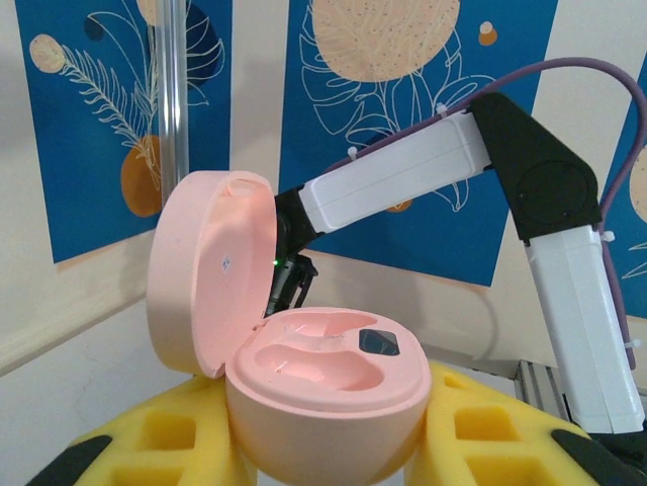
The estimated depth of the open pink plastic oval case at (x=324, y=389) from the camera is 6.3 centimeters.
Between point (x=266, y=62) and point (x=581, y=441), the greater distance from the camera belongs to point (x=266, y=62).
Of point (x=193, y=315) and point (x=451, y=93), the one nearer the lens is point (x=193, y=315).
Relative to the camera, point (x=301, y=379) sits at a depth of 6.6 centimeters.
